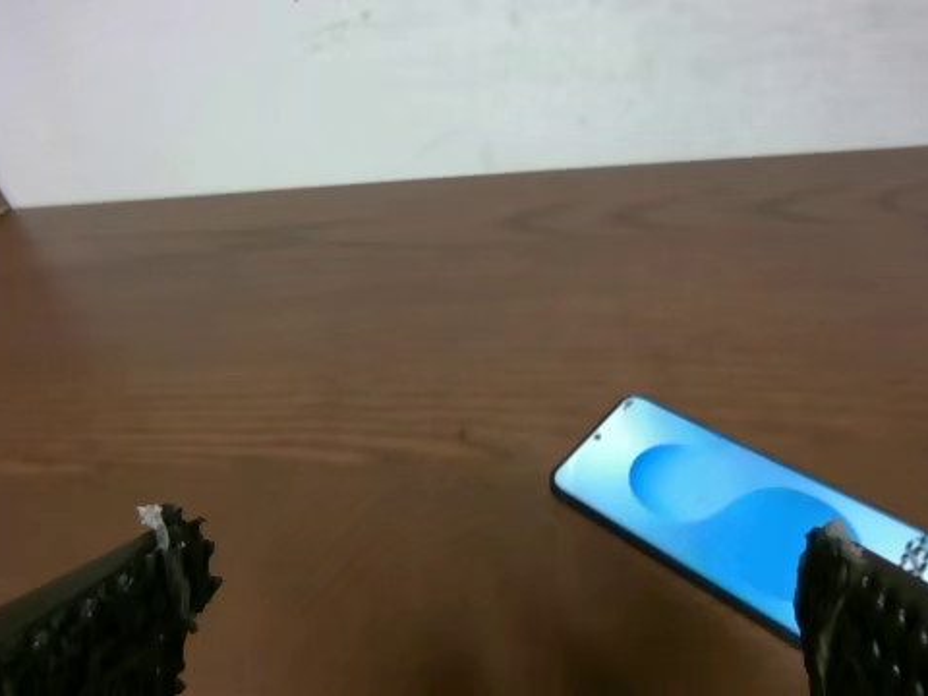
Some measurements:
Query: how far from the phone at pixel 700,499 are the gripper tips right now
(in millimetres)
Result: 205 mm
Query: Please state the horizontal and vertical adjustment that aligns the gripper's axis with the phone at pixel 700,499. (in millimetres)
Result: 85 mm to the right; 111 mm down
